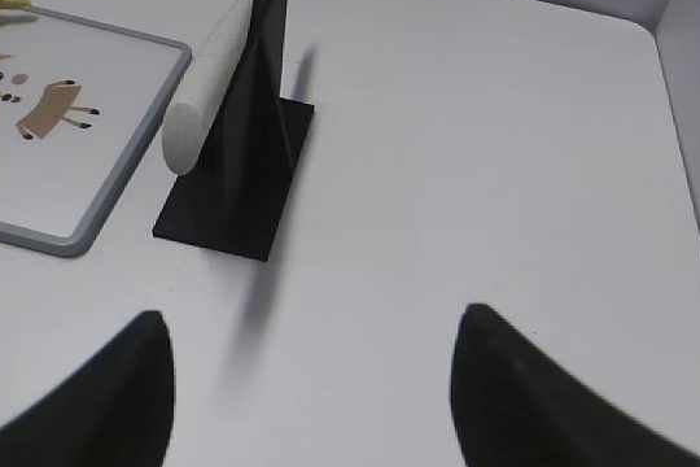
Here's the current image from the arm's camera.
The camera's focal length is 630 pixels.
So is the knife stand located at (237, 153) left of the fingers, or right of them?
left
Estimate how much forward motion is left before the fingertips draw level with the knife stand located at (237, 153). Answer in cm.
26.9 cm
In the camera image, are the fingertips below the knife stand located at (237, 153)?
yes
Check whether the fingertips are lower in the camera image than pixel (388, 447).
no
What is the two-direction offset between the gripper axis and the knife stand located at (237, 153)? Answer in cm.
left: 4.3 cm, down: 4.6 cm
